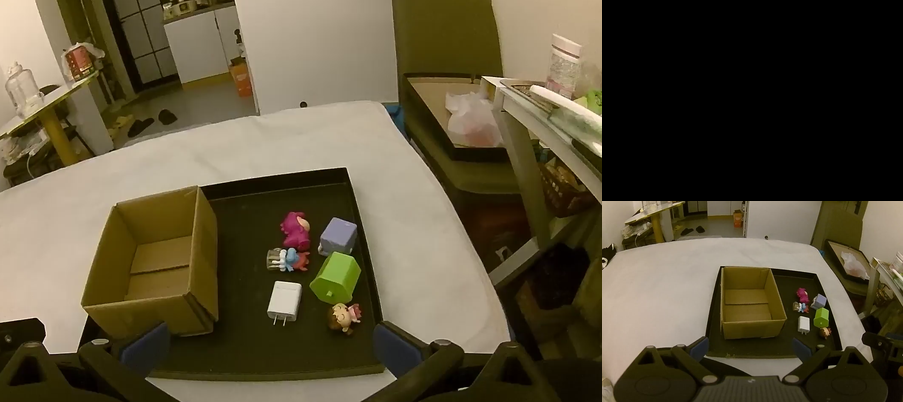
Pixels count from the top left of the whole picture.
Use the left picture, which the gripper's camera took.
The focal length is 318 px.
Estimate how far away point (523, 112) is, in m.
0.251
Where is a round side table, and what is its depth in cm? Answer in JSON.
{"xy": [45, 106], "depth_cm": 76.8}
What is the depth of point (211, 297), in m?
0.366
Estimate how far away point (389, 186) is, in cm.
50.2
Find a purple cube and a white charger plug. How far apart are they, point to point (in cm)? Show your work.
Purple cube: at (339, 236), depth ≈ 39.8 cm
White charger plug: at (284, 299), depth ≈ 37.8 cm
Difference across the image ≈ 10.5 cm
Depth difference = 39.8 - 37.8 = 2.0 cm
Straight-line distance = √(difference across the image² + depth difference²) = √(10.5² + 2.0²) = 10.7 cm
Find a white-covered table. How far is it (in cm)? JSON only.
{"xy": [28, 229], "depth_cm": 66.3}
